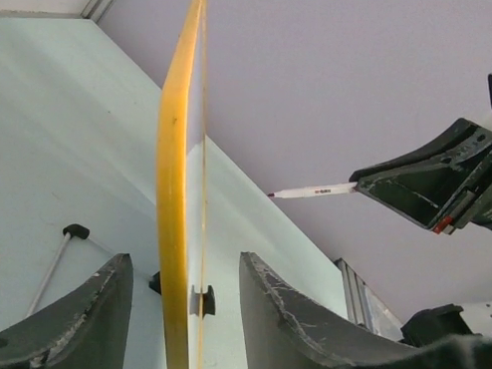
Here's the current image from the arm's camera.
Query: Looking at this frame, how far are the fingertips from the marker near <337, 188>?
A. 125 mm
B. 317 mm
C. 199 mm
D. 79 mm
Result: B
